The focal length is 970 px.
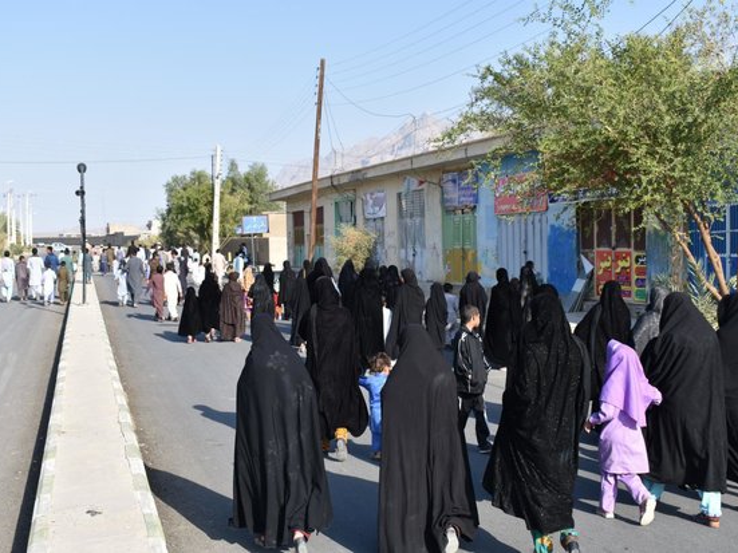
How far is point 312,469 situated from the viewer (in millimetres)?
5701

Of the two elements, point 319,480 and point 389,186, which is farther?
point 389,186

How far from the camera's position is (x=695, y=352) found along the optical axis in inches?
244

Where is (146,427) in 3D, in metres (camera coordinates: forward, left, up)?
(9.80, 2.25, -1.53)

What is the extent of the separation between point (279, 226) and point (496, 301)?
4765 centimetres

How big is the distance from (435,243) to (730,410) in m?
22.1

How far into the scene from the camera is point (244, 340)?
17.4 m

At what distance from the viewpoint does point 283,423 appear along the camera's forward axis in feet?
18.6

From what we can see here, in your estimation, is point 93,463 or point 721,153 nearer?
point 93,463

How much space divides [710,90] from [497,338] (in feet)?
14.5

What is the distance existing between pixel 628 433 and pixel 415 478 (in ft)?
5.41

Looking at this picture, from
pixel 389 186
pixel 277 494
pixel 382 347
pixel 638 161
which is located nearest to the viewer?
pixel 277 494

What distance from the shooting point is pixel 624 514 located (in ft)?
21.4

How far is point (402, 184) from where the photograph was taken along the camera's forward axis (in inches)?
1206

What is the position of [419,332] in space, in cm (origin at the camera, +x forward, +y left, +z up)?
(555, -29, -32)

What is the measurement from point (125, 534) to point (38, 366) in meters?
9.75

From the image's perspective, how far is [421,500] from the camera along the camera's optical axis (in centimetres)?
535

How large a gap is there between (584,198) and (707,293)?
2924mm

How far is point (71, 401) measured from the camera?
34.7 ft

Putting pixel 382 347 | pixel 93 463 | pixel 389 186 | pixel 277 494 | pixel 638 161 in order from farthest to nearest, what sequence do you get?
pixel 389 186, pixel 382 347, pixel 638 161, pixel 93 463, pixel 277 494

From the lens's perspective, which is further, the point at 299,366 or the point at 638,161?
the point at 638,161

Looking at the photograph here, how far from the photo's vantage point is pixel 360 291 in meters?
12.9

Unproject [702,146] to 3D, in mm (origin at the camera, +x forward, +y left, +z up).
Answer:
(10460, -3584, 1396)
